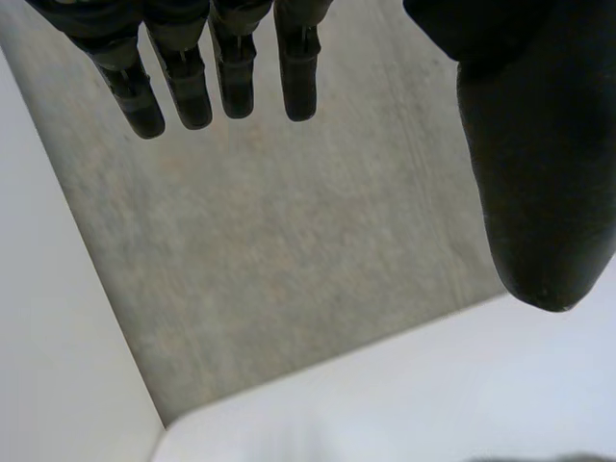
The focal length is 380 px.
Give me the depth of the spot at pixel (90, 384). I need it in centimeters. 49.7
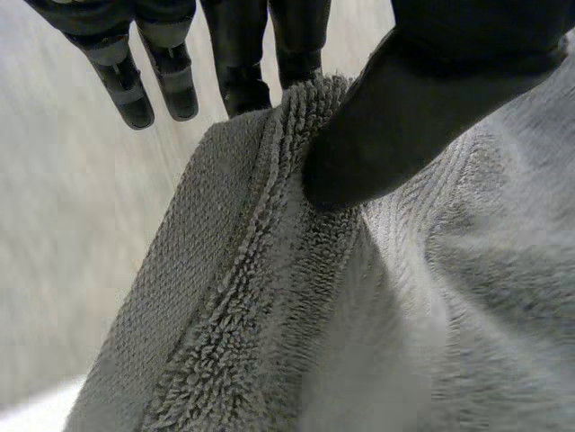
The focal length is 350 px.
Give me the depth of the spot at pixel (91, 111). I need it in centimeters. 55.4
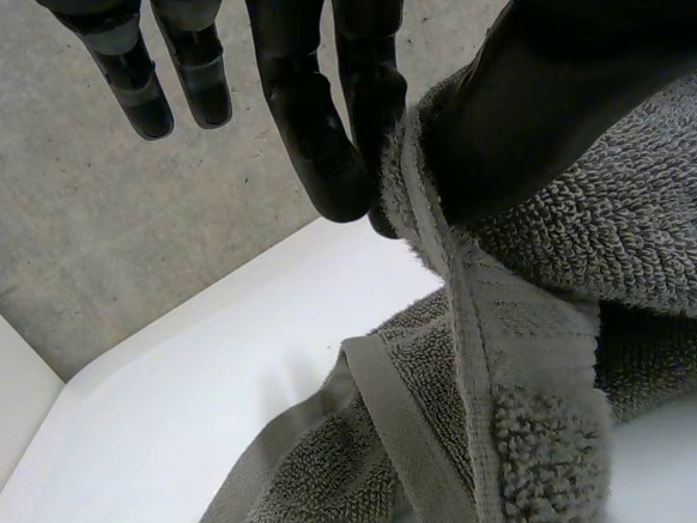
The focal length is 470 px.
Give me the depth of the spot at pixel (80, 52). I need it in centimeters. 56.8
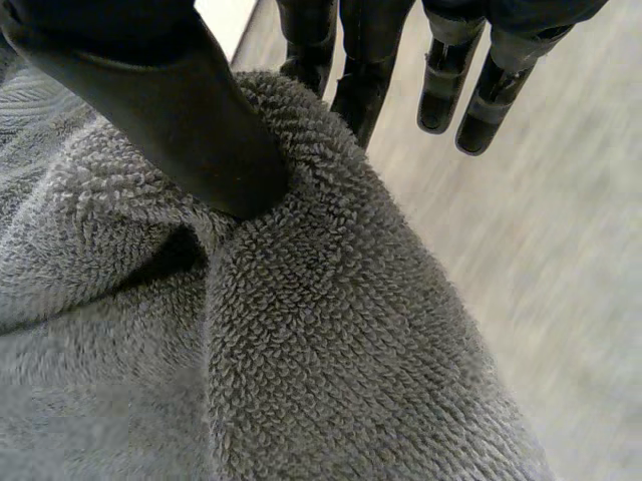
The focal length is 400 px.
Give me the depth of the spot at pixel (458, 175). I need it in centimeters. 63.3
